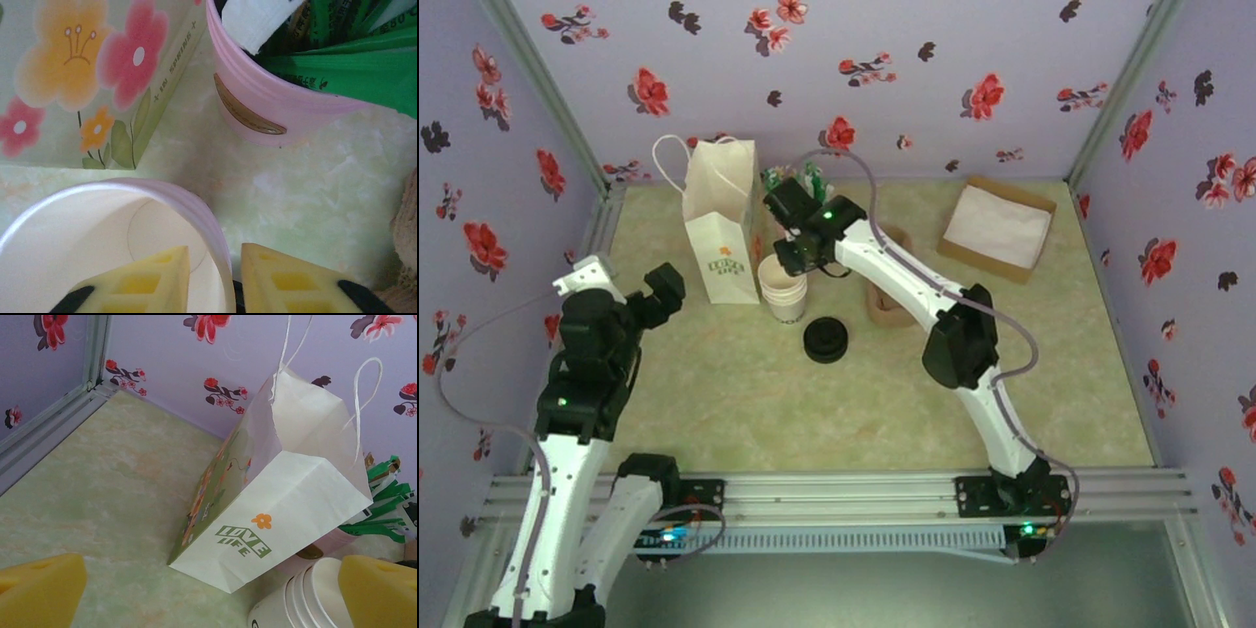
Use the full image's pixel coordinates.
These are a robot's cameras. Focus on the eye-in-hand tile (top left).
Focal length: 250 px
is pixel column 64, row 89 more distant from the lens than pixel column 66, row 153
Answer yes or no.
no

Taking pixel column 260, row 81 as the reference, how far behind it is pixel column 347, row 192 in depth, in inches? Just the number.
5.5

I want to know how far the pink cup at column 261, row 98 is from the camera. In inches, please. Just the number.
4.5

